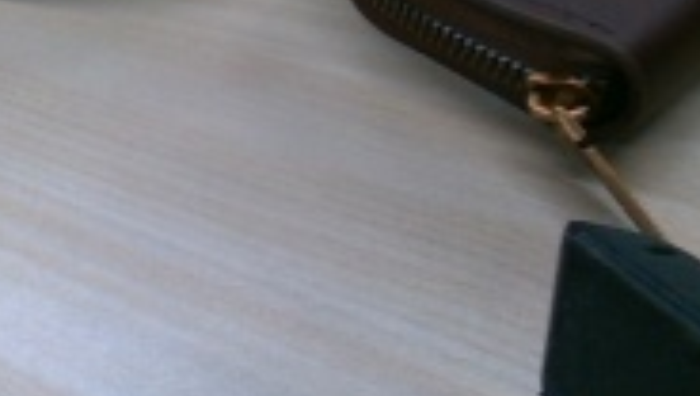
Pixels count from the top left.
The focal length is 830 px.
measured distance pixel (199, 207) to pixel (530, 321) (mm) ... 60
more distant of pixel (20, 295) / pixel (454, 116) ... pixel (454, 116)
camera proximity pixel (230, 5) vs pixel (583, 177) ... pixel (583, 177)
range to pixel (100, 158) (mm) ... 159
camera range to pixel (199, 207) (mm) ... 152
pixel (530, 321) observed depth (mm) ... 140
